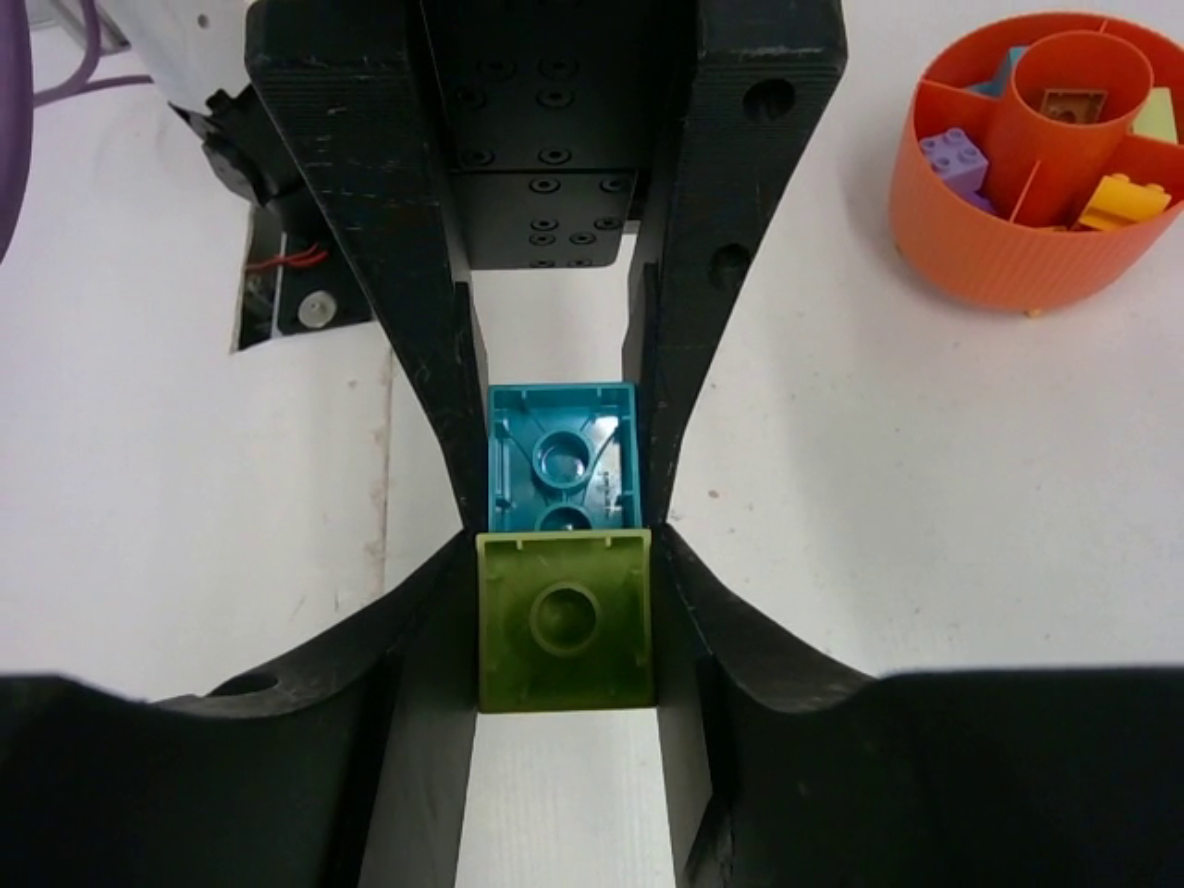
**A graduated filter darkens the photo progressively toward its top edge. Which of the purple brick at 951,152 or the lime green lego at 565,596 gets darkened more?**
the purple brick

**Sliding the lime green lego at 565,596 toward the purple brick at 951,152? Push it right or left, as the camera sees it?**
right

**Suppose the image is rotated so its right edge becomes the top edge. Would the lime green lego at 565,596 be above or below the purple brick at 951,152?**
below

